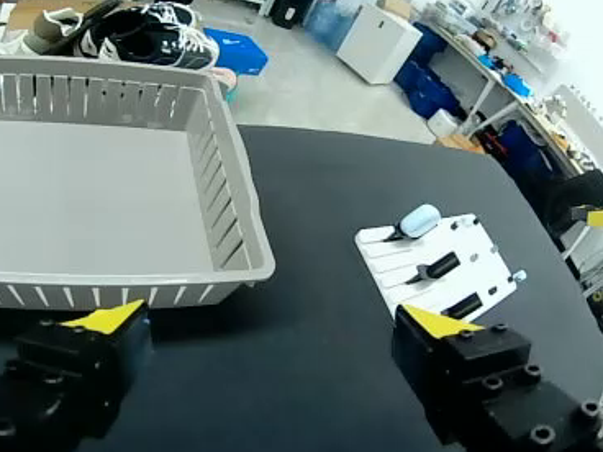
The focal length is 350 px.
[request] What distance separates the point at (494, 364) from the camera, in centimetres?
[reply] The point at (494, 364) sits about 6.9 cm away.
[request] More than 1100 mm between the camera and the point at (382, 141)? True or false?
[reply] False.
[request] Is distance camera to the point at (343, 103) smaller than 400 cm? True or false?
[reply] True.
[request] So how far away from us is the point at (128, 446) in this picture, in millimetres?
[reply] The depth is 183 mm.
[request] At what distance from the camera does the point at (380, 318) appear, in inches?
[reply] That's 13.9 in.
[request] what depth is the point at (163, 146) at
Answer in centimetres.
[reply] Its depth is about 35.5 cm.
